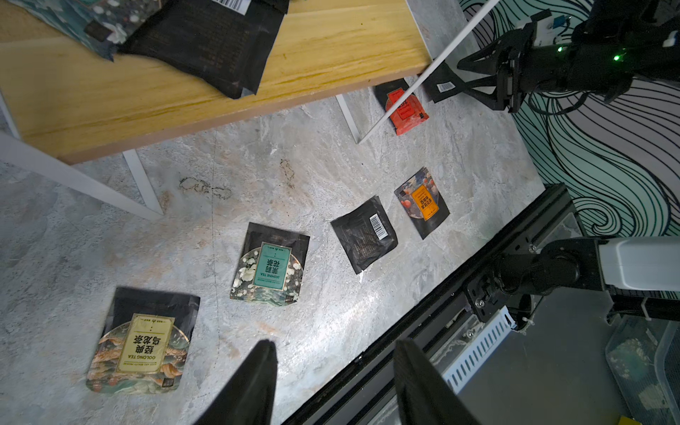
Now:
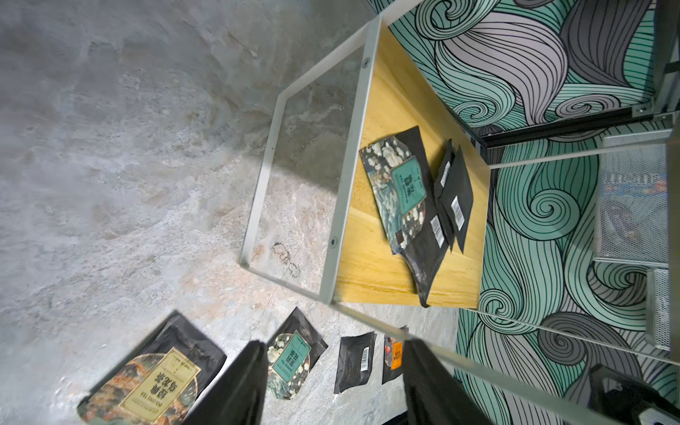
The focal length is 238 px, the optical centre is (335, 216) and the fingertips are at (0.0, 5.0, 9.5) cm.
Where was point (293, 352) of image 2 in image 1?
[271, 261]
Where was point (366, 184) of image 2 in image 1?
out of view
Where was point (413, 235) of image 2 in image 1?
[142, 19]
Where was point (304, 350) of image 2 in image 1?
[284, 253]
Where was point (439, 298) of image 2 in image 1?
[313, 82]
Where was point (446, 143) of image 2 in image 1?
out of view
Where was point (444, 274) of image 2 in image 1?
[300, 49]
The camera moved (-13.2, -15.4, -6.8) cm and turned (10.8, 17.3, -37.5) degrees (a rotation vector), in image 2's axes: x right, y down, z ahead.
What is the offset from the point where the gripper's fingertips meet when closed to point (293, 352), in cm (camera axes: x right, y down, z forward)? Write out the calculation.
In image 1: (271, 261)
Lens distortion: small
Corrected for the turn = (271, 261) rotated by (-10.8, -17.3, 37.5) degrees = (151, 232)
Shift in x = 151 − 293 = -142 px
Pixels from centre = 151 − 335 = -184 px
Depth = (focal length × move right − pixels from centre × move ahead) ÷ shift = (238 × (-13.2) − (-184) × (-6.8)) ÷ (-142) = (-3141.6 − 1251.2) ÷ (-142) = -4392.8 ÷ (-142) = 30.9 cm
Right of the camera ≈ -5.5 cm
Down from the camera ≈ 16.5 cm
Offset = (right, down, depth) − fingertips = (-5.5, 16.5, 30.9) − (0.0, 5.0, 9.5) = (-5.5, 11.5, 21.4) cm
Between the fingers? no
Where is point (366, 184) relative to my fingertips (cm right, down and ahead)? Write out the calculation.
In image 1: out of view, so can't triangulate
Depth ≈ 17.1 cm
Right of the camera = (x − centre x) × depth ÷ focal length = (366 − 335) × 17.1 ÷ 238 = 2.2 cm
Down from the camera = (y − centre y) × depth ÷ focal length = (184 − 216) × 17.1 ÷ 238 = -2.3 cm
Offset = (right, down, depth) − fingertips = (2.2, -2.3, 17.1) − (0.0, 5.0, 9.5) = (2.2, -7.3, 7.6) cm
Between the fingers? no
